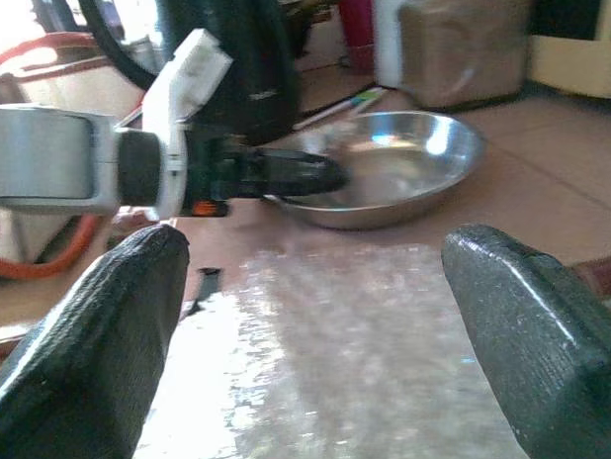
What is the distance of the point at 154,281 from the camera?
0.252 feet

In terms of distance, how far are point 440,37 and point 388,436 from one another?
0.385 meters

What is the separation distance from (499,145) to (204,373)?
0.306 meters

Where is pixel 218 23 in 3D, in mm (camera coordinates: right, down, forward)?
(-89, -211, 394)

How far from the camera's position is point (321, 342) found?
15.0cm

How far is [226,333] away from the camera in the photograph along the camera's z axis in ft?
0.553

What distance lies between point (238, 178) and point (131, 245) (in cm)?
17.9

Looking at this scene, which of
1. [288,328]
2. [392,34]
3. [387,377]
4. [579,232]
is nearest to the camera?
[387,377]

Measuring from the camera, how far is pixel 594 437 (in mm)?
56

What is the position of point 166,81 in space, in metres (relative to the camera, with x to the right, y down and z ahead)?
(-0.087, -0.093, 0.242)

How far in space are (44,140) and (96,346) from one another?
0.628 feet

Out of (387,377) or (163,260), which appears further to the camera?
(387,377)

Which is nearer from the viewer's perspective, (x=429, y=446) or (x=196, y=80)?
(x=429, y=446)

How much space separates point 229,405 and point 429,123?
0.918 feet

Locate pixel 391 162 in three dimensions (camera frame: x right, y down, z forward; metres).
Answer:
(0.073, -0.058, 0.339)

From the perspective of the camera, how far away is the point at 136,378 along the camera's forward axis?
68 millimetres

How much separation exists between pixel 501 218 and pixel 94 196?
0.813ft

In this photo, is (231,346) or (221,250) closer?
(231,346)

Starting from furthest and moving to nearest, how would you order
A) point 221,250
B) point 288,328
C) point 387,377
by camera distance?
1. point 221,250
2. point 288,328
3. point 387,377

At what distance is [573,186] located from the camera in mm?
268

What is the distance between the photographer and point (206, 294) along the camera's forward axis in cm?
23.5

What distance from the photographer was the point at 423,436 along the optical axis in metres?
0.108

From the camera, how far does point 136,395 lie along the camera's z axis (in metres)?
0.068
